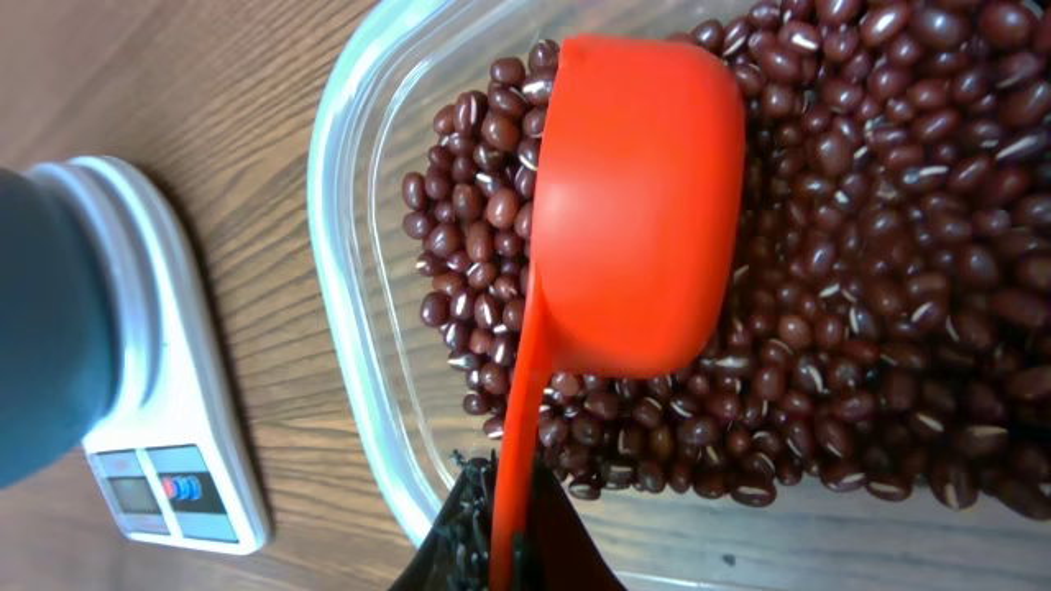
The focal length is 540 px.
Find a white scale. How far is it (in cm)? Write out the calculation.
Location: (169, 462)
Edge pixels: (83, 157), (194, 549)
Apparent size = √((194 - 83)² + (549 - 157)²) = 407 px
Physical size ≈ 21.5 cm
Distance = focal length · physical size / apparent size = 540 · 21.5 / 407 = 28.5 cm
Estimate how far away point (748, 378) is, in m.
0.106
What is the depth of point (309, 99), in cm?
21.1
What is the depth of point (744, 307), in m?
0.107
